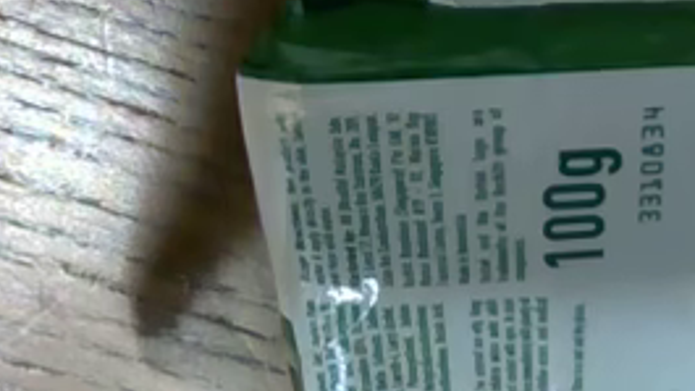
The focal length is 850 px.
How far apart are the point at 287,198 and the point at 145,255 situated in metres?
0.043

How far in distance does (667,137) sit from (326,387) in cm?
3.7

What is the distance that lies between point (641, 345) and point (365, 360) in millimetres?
24

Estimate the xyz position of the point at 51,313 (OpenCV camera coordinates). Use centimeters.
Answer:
(-3.6, 1.5, 11.3)

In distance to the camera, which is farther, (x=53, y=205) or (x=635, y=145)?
(x=53, y=205)

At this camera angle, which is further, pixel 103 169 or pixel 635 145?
pixel 103 169

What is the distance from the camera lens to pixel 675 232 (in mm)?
66

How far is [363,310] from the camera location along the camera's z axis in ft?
0.239

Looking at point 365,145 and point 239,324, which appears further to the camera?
point 239,324

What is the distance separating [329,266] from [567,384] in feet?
0.079

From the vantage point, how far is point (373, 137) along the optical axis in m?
0.066

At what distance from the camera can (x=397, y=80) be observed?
0.208ft

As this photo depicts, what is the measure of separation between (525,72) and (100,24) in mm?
52

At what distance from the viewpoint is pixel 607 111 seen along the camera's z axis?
62mm

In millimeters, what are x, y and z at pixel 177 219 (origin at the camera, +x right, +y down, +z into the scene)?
(-20, 3, 104)

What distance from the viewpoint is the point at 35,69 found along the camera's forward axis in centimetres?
9.8

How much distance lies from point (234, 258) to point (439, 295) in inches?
1.60

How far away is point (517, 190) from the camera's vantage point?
6.6cm

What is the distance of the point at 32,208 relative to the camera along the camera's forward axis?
4.18 inches

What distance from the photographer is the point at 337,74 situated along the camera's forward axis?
0.211ft

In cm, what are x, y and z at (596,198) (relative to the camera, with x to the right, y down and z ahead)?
(2.0, 0.0, 6.5)
